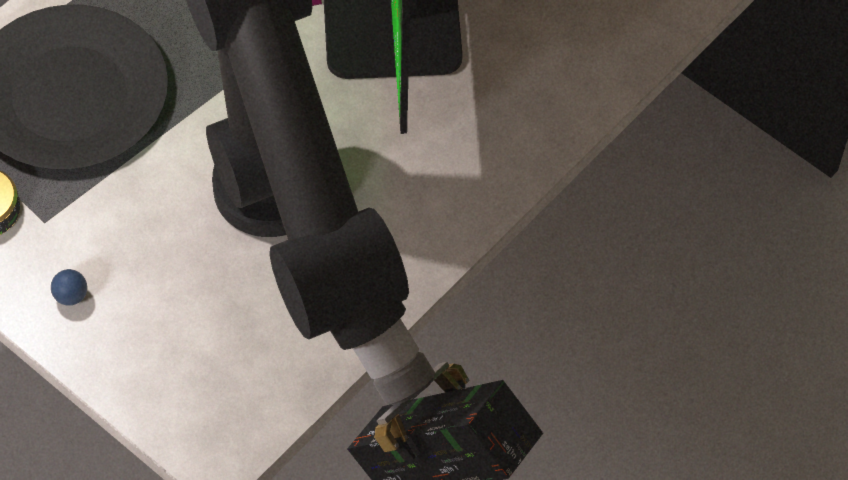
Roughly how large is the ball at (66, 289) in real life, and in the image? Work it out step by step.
True size ≈ 4.2 cm
Opposite edges: (56, 300), (81, 274)
Size in the image = √((81 − 56)² + (300 − 274)²) = 36 px
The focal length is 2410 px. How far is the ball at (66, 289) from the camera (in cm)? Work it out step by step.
Depth = focal length × true size ÷ size in the image = 2410 × 4.2 ÷ 36 = 281.2 cm
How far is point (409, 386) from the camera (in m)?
2.52
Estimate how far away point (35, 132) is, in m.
2.95
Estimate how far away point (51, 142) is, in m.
2.94
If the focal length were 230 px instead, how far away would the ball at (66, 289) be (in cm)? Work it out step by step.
Depth = focal length × true size ÷ size in the image = 230 × 4.2 ÷ 36 = 26.8 cm
